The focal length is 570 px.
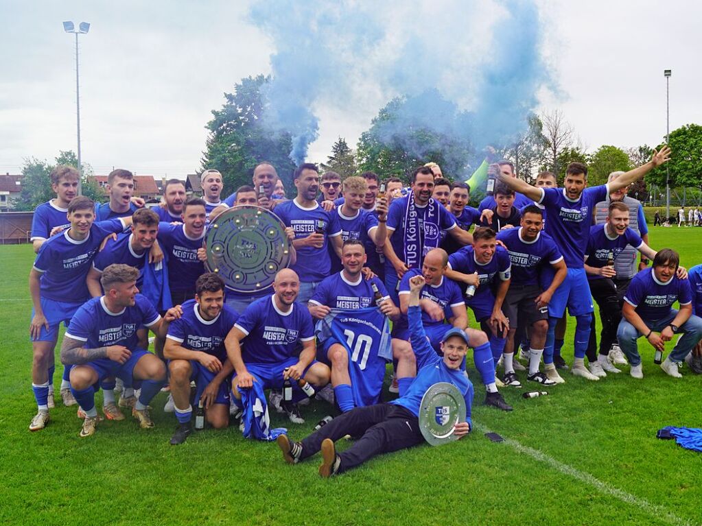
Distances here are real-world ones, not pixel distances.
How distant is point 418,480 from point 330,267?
2669 millimetres

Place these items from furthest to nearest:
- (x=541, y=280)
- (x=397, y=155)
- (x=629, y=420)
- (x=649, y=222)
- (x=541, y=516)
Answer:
1. (x=649, y=222)
2. (x=397, y=155)
3. (x=541, y=280)
4. (x=629, y=420)
5. (x=541, y=516)

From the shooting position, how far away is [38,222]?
5637 mm

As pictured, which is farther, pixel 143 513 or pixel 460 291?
pixel 460 291

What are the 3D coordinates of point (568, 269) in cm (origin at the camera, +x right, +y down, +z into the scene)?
(245, 8, 640)

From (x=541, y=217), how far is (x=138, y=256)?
410 cm

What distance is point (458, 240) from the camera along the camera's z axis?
6273mm

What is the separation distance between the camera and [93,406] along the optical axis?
5008 mm

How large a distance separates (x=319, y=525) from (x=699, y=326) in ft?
16.7

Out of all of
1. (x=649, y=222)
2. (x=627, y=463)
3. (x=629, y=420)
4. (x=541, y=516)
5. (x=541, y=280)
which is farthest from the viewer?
(x=649, y=222)

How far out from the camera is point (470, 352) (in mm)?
8047

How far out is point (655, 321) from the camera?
21.4 ft

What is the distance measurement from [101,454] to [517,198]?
5723 millimetres

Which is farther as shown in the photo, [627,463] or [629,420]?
[629,420]

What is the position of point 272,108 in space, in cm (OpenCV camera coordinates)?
(-406, -793, 2919)

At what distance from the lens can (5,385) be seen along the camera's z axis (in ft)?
20.6

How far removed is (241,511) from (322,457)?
871mm

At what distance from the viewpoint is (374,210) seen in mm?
7020

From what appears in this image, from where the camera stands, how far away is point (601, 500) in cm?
358

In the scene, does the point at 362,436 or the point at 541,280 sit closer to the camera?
the point at 362,436

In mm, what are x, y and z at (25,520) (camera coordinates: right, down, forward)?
(-1992, 1577, 3471)

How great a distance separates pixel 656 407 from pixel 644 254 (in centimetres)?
233

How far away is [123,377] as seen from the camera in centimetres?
520
